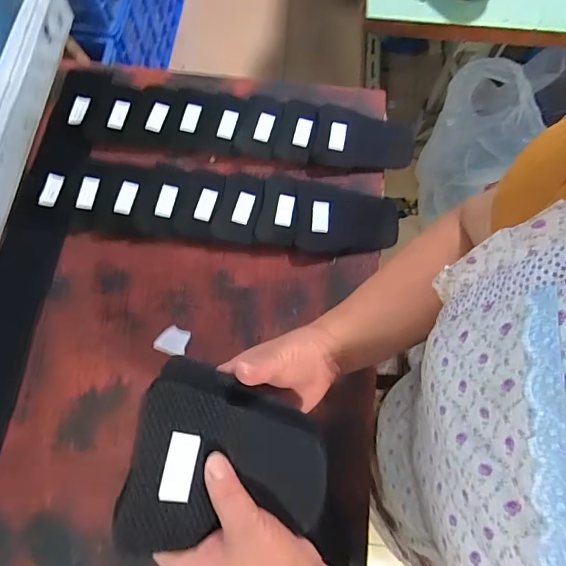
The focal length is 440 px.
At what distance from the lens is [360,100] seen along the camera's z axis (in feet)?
2.127

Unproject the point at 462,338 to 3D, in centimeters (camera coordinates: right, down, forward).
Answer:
(12.7, 3.9, 31.2)

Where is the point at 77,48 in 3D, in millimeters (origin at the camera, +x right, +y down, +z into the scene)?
(-553, -631, 1190)

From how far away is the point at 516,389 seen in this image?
26.6cm

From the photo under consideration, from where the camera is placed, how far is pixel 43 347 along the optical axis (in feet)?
1.763

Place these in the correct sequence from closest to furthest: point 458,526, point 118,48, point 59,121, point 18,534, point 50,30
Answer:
1. point 458,526
2. point 18,534
3. point 50,30
4. point 59,121
5. point 118,48

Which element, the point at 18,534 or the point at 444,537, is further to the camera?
the point at 18,534

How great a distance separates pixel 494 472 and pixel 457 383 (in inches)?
2.40

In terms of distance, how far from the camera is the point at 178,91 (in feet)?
2.106

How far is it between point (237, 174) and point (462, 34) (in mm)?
550

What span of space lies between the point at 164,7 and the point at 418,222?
3.825ft

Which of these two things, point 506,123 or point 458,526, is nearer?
point 458,526

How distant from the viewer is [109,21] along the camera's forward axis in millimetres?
1196

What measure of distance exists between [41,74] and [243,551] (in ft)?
1.823

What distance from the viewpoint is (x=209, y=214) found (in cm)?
58.5

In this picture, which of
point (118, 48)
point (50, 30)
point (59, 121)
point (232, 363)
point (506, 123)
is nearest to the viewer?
point (232, 363)

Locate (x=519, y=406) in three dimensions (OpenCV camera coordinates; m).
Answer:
(0.139, 0.073, 0.260)

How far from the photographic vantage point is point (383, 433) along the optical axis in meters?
0.504

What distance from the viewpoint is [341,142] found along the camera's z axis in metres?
0.619

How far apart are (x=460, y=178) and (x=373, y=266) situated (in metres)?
0.769

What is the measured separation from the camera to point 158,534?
0.937 ft

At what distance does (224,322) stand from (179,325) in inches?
2.18

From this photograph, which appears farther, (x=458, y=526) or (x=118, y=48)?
(x=118, y=48)
